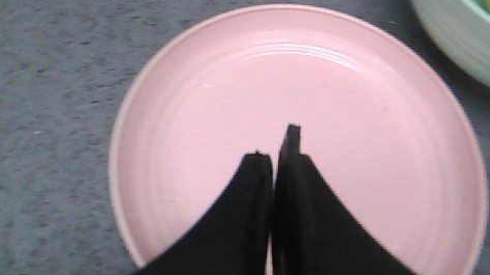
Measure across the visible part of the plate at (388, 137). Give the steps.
True span: about 20.0 cm
Opposite edges: (115, 125), (482, 160)
Span in pixels = sqrt((482 - 115)^2 + (160 - 125)^2) = 369 px
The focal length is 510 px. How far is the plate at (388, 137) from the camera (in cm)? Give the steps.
Depth = focal length * true span / span in pixels = 510 * 20.0 / 369 = 27.6 cm
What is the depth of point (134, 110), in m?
0.281
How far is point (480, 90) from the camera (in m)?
0.330
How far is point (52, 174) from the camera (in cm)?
28.3
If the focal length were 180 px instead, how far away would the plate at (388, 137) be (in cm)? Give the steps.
Depth = focal length * true span / span in pixels = 180 * 20.0 / 369 = 9.8 cm
